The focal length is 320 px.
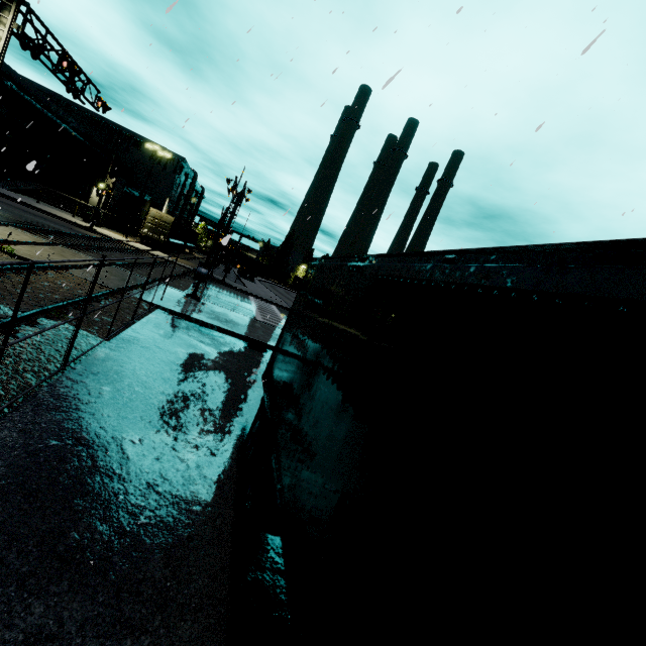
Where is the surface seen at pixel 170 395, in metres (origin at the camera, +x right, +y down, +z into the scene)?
(-3.37, 1.59, 7.12)

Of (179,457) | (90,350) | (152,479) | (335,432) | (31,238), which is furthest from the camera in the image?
(31,238)

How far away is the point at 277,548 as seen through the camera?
438cm

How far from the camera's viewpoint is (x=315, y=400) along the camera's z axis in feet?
11.7

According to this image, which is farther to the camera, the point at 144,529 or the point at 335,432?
the point at 144,529

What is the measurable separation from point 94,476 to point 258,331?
38.8 ft

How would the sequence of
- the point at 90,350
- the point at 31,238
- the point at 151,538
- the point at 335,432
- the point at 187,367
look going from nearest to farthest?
the point at 335,432
the point at 151,538
the point at 90,350
the point at 187,367
the point at 31,238

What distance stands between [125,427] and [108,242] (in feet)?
86.8

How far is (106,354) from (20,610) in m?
5.27

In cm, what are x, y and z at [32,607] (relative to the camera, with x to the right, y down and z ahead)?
(-238, 233, 265)

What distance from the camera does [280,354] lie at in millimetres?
6293

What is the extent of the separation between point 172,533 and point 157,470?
45.4 inches

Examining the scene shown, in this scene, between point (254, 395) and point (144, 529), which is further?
point (254, 395)

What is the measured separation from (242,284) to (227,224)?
1536cm

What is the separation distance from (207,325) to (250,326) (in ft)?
10.3

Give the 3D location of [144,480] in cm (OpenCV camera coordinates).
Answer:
(-251, 223, 455)

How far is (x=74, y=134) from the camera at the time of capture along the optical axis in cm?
4153

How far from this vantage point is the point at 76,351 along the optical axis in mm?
6488

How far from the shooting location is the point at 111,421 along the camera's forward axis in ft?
16.8

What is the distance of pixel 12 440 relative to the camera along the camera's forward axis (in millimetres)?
3881

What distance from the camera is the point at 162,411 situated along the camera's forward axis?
20.9 feet

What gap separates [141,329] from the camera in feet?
31.3
